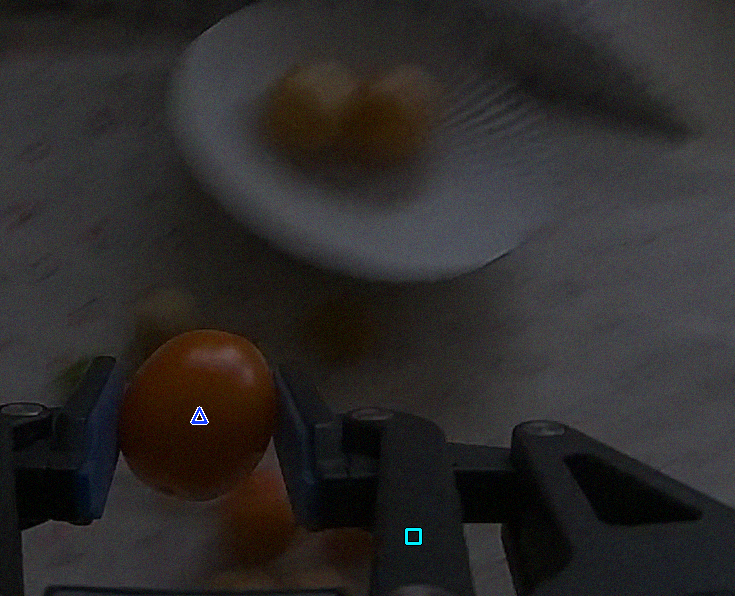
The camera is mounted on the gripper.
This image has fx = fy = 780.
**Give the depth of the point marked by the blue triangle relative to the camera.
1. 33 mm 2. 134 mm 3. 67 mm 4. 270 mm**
2

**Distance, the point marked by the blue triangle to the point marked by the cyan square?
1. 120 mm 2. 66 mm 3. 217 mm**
2

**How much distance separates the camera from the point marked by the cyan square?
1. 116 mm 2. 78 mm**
2

